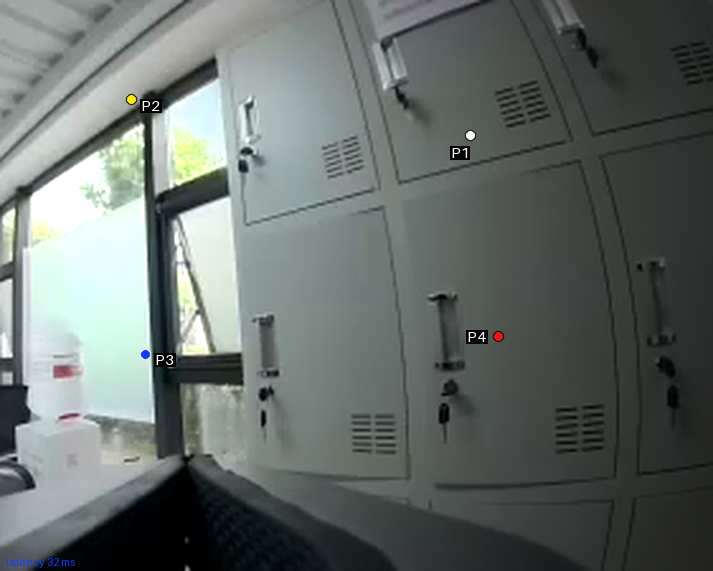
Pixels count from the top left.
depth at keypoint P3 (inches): 66.6
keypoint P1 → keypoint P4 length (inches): 11.4
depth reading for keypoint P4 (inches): 22.1
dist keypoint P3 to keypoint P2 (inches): 56.7
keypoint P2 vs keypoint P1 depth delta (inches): 45.3
